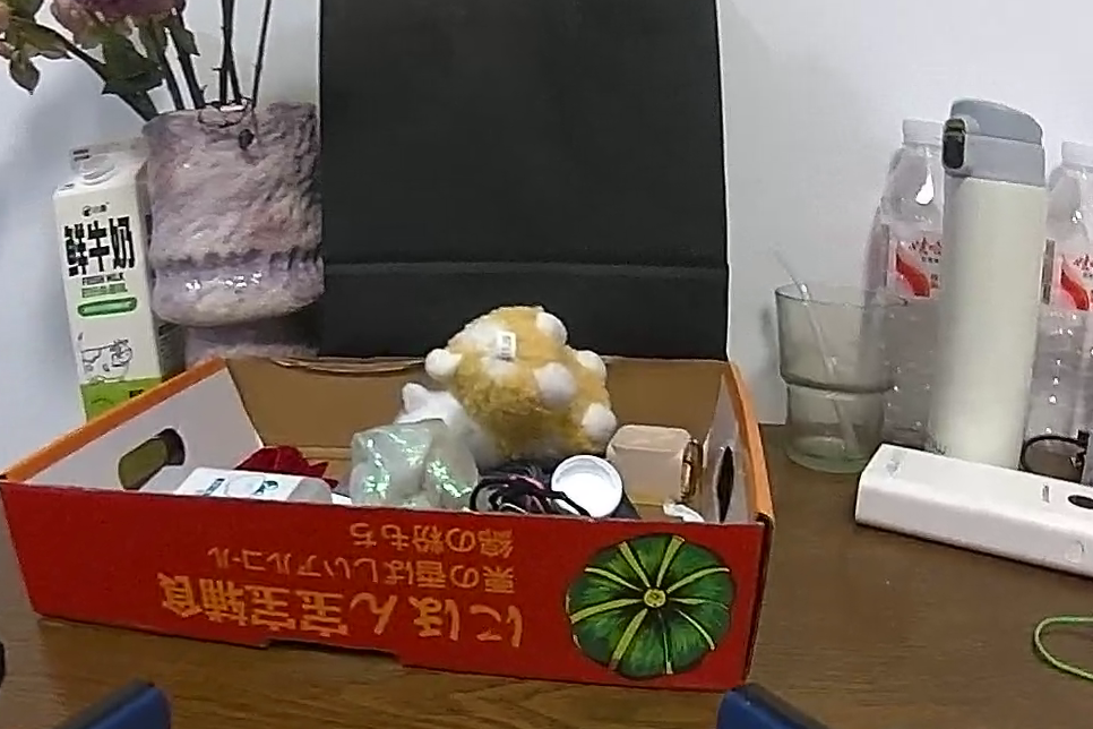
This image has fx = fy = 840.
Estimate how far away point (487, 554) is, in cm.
29.5
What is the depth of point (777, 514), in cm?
44.5
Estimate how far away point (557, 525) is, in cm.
28.3
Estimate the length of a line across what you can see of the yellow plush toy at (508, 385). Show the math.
True size ~ 10.8 cm
Edges: (403, 400), (606, 373)
Size in the image = sqrt((606 - 403)**2 + (400 - 373)**2) = 205 px
